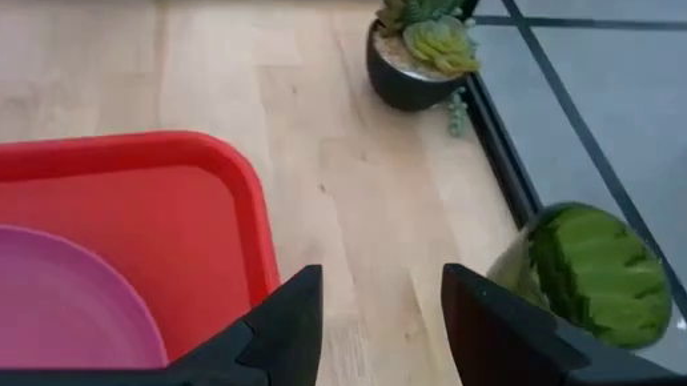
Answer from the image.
Q: What's the front-to-back distance from the cup at (594, 274) to point (549, 21), relative to the camera in cm?
A: Around 184.1 cm deeper.
Q: Any idea how far the potted plant at (424, 39) is from the cup at (594, 274) in cm?
A: It's about 23.2 cm.
Q: Which one's nearer, point (598, 100) or the potted plant at (424, 39)?
A: The closer one is the potted plant at (424, 39).
